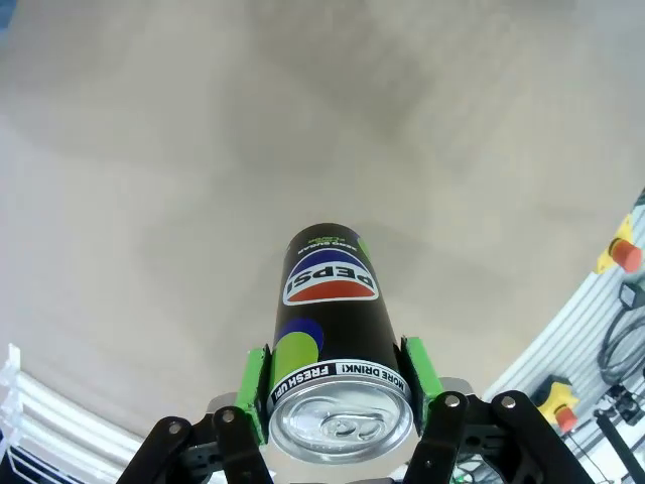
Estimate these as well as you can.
Compare the depth of point (576, 368) and point (202, 195); which is closer to the camera? Tell me briefly.
Answer: The closer one is point (202, 195).
which one closer to camera, point (314, 23) or point (305, 330)? Tell me briefly.
Answer: Point (305, 330) sits closer.
what is distance between point (305, 330) and point (396, 68)
A rough figure will do. Tell me briefly.
Answer: It comes to 0.19 m.
What's the camera depth reading for point (400, 280)? A rough figure will do. Tell me briefly.
Answer: It's roughly 0.30 m from the lens.
Compute the depth of point (396, 68) in camera coordinates. A rough figure will do. Tell me briefly.
Answer: I'd estimate 0.22 m.
Estimate how far from the lens point (485, 234) is. A rough figure will do. Tell me briefly.
Answer: I'd estimate 0.28 m.
I need the actual distance from point (202, 195) to point (576, 368), not the on-screen one. A rough figure will do. Tell me briefly.
Answer: Somewhere around 0.72 m.
